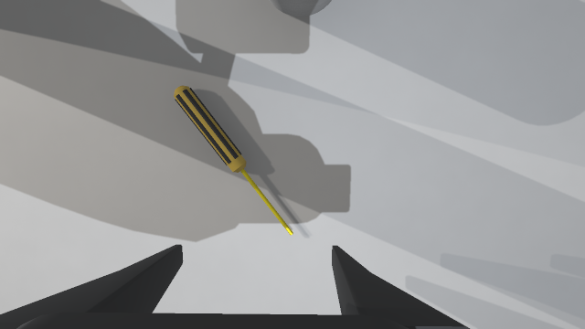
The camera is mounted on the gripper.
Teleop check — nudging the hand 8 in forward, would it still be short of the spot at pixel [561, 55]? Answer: No.
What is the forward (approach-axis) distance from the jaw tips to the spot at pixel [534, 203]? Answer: 3.6 in.
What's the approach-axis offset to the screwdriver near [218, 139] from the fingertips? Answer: 3.0 in.
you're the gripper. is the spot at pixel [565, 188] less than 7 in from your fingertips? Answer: No.
